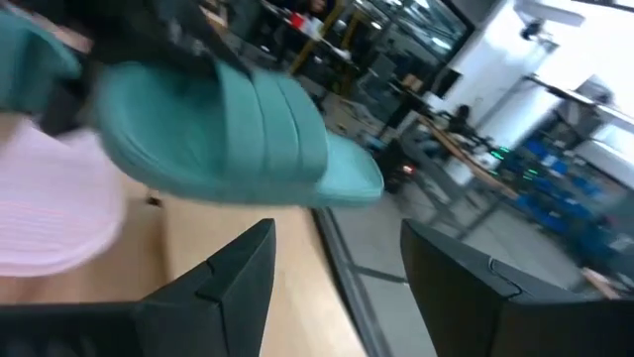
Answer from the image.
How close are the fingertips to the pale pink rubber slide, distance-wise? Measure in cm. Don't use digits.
Twenty-six centimetres
